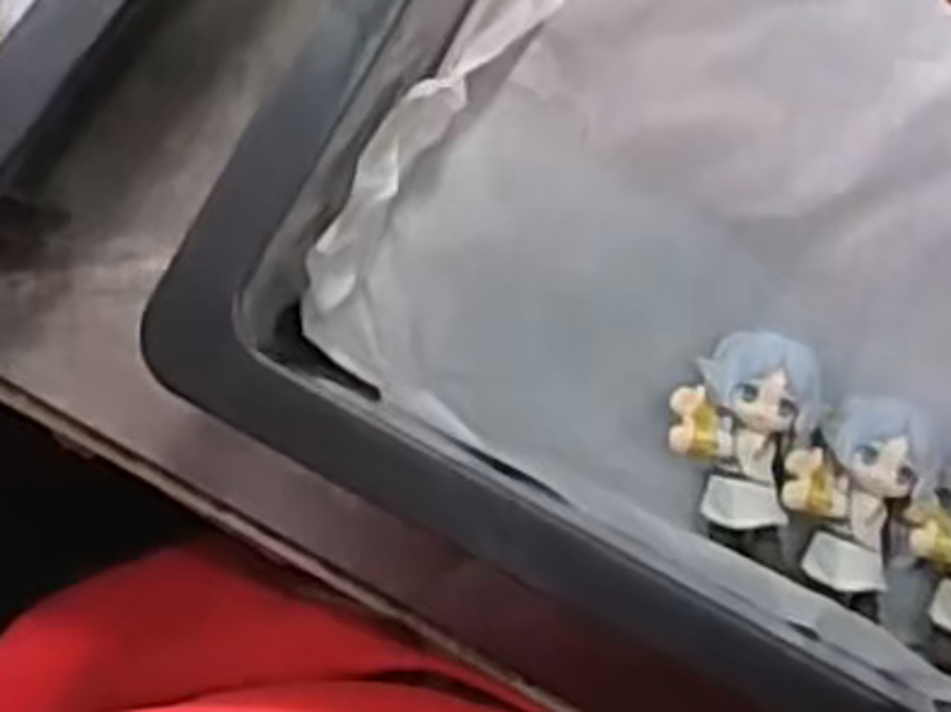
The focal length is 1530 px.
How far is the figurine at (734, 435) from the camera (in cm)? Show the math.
Edge pixels: (770, 330), (727, 546)
Actual span ≈ 5.8 cm
Span in pixels = √((770 - 727)² + (546 - 330)²) = 220 px
Distance from the camera = focal length · actual span / span in pixels = 1530 · 5.8 / 220 = 40.3 cm
